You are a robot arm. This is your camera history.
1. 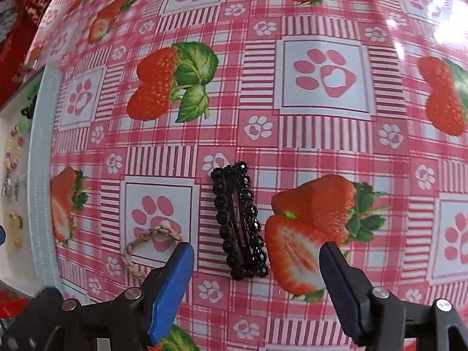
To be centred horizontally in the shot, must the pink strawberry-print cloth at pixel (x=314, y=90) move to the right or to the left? Left
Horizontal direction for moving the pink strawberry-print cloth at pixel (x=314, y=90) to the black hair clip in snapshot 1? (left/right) Left
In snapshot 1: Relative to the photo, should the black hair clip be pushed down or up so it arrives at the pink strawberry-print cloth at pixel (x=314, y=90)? Up
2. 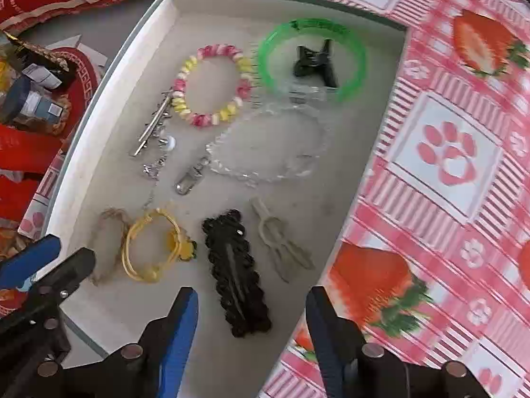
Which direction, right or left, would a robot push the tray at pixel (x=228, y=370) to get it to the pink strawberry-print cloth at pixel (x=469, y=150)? Right
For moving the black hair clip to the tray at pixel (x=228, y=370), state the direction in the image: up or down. Down
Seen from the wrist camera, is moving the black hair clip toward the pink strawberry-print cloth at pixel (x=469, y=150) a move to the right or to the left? Right
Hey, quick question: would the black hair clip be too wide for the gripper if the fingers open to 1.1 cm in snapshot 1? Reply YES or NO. YES
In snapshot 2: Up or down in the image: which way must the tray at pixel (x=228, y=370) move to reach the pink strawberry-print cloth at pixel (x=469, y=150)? Up
